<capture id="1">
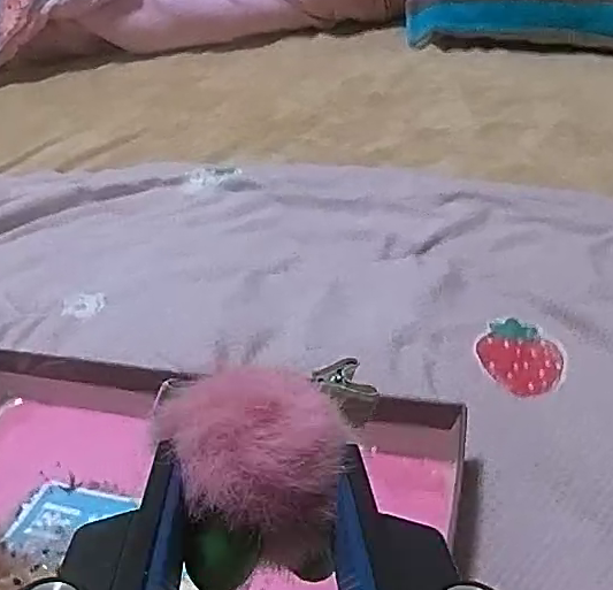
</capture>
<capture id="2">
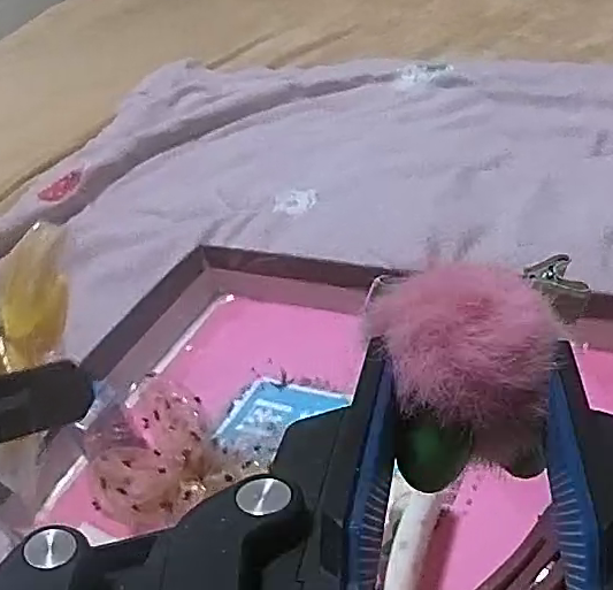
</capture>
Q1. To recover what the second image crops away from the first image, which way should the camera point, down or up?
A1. up

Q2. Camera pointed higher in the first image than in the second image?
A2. yes

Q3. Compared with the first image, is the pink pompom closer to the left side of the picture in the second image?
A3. no

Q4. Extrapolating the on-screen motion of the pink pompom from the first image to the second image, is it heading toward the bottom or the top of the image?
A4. the top

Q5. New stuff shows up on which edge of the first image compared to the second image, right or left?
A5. right

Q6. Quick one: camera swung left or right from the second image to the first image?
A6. right

